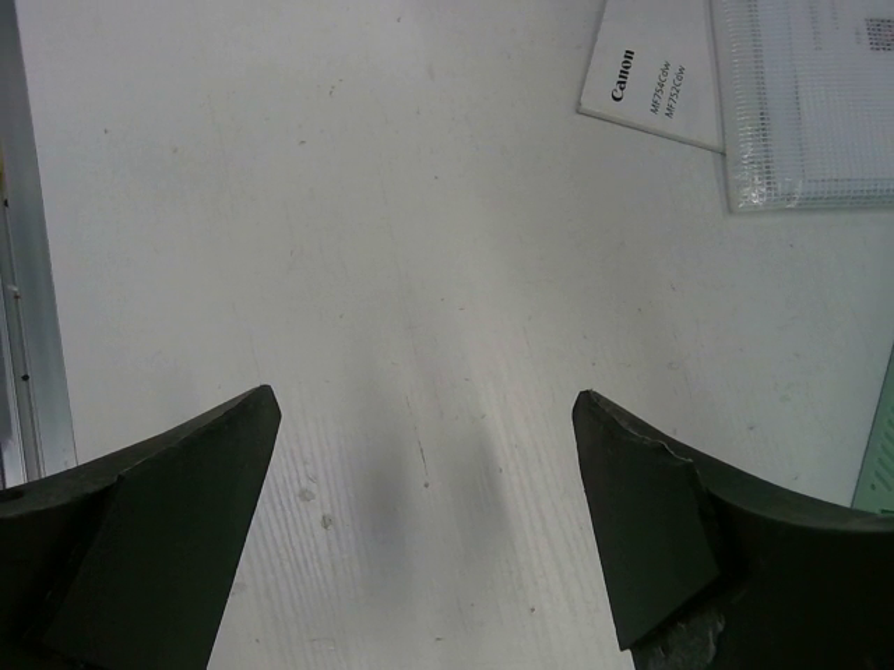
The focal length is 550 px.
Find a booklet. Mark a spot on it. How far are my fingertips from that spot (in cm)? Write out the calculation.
Where the fingertips would meet: at (424, 404), depth ≈ 14.9 cm
Booklet: at (650, 84), depth ≈ 28.8 cm
Forward = object depth − fingertip depth = 28.8 − 14.9 = 13.9 cm
Right of the fingertips ≈ 11.4 cm
Down from the fingertips ≈ -15.4 cm
Total distance = √(forward² + right² + down²) = √(13.9² + 11.4² + (-15.4)²) = 23.7 cm
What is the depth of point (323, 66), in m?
0.292
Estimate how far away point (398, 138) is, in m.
0.285
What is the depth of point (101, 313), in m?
0.264
